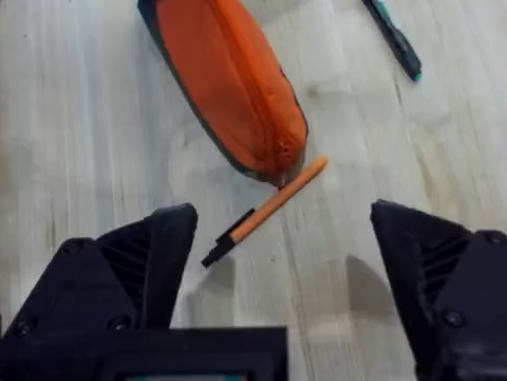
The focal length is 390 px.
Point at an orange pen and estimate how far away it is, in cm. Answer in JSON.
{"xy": [268, 207], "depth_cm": 34.2}
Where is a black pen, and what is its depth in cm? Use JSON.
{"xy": [393, 38], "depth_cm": 38.7}
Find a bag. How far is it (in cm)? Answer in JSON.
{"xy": [224, 86], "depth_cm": 29.3}
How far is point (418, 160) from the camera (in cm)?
36.4
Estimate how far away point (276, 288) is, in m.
0.33
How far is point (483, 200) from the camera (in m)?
0.36
